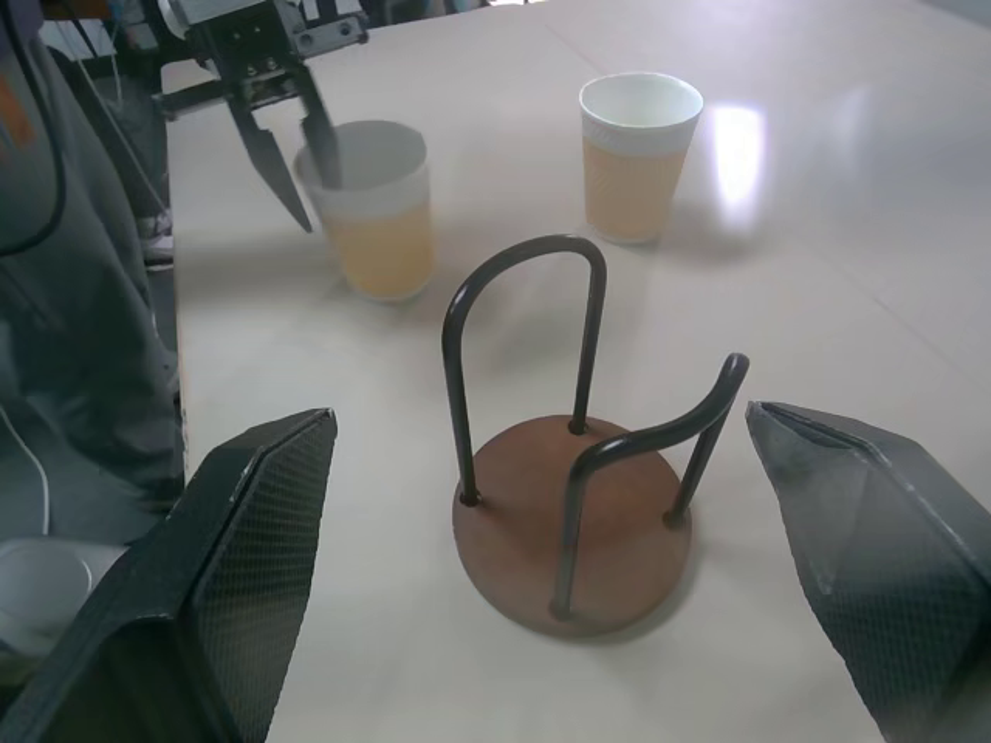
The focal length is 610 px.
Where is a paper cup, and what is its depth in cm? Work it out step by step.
Position in the image: (638, 115)
Endpoints: (641, 73), (641, 242)
Span in the image = 242 - 73 = 169 px
Actual span ≈ 10.2 cm
Depth = focal length × actual span / span in the image = 610 × 10.2 / 169 = 36.8 cm
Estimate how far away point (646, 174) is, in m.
0.368
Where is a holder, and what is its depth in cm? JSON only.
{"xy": [517, 530], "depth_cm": 26.5}
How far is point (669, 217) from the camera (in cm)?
42.1
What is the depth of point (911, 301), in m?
0.356
